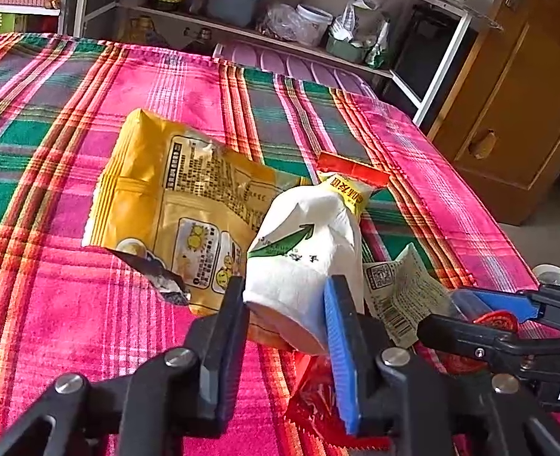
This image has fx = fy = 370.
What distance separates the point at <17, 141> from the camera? 20.8 centimeters
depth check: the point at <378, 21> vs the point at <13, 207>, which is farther The point at <378, 21>
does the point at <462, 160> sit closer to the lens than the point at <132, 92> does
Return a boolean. False
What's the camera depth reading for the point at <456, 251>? 27.7 centimeters
